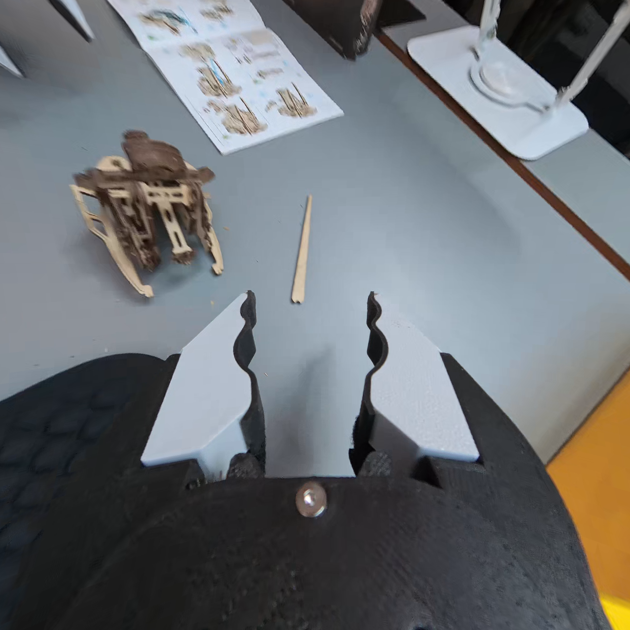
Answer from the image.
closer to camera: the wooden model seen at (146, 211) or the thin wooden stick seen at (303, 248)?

That would be the wooden model.

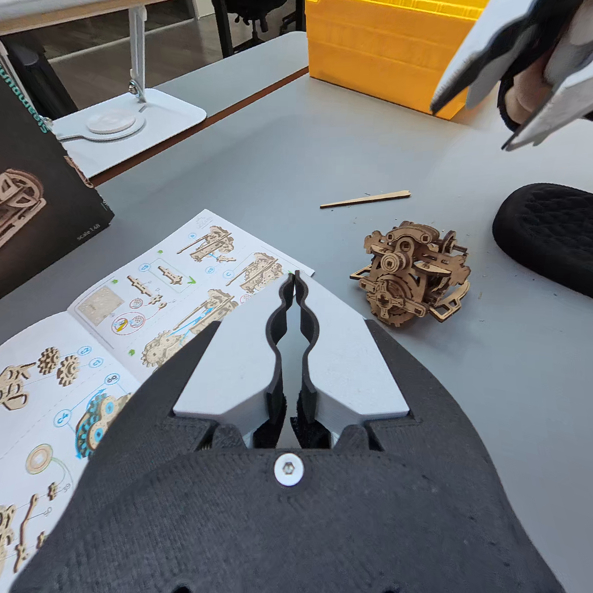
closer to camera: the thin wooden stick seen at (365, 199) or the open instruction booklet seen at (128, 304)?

That would be the open instruction booklet.

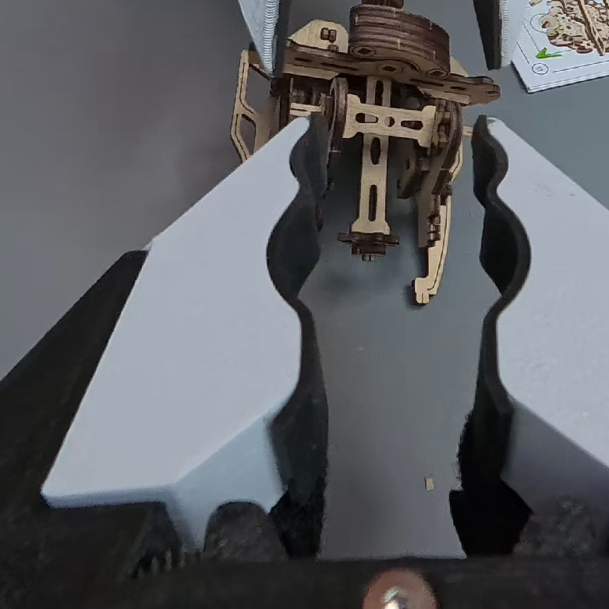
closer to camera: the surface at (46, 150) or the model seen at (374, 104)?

That would be the model seen at (374, 104).

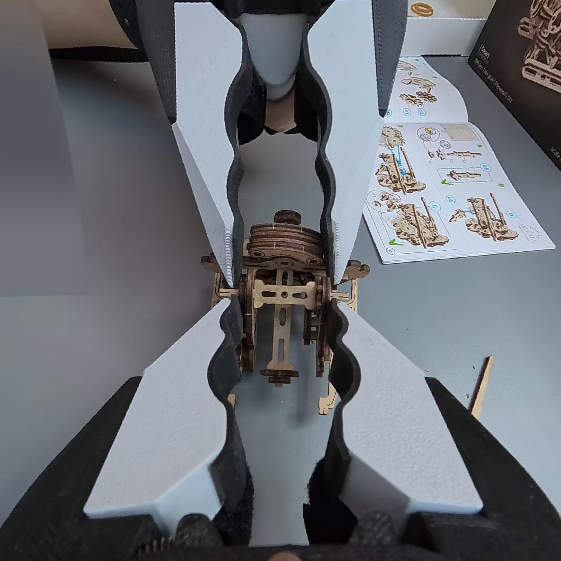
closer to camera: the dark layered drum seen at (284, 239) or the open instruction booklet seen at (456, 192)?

That would be the dark layered drum.

